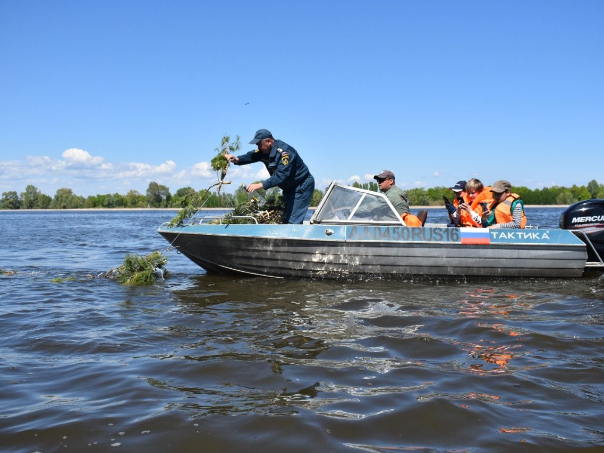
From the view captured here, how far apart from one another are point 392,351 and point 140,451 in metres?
2.64

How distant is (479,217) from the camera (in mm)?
9042

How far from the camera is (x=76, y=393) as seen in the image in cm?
384

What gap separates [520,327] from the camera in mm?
5537

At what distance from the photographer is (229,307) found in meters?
6.86

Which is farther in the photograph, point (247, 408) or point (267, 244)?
point (267, 244)

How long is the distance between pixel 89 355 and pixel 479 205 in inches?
289

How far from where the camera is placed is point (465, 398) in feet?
11.8

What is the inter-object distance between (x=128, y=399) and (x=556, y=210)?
8313cm

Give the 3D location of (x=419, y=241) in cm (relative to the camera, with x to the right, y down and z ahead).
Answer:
(204, 26, 821)

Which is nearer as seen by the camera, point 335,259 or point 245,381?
point 245,381

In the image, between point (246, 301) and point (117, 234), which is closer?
point (246, 301)

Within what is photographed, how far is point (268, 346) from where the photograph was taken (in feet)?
16.3

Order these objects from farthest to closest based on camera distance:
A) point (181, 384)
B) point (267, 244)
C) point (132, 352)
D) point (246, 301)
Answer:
point (267, 244), point (246, 301), point (132, 352), point (181, 384)

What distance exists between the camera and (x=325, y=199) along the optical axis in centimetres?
875

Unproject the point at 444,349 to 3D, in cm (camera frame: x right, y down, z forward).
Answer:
(144, 124, 477)

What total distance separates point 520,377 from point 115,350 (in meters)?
3.90

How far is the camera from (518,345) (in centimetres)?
489

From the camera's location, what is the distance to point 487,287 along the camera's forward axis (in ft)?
26.3

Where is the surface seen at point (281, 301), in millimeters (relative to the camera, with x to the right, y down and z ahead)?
(-312, 1139, 7155)

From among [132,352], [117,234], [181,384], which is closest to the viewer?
[181,384]

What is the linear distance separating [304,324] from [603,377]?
3113 millimetres

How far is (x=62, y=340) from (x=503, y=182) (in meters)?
7.32
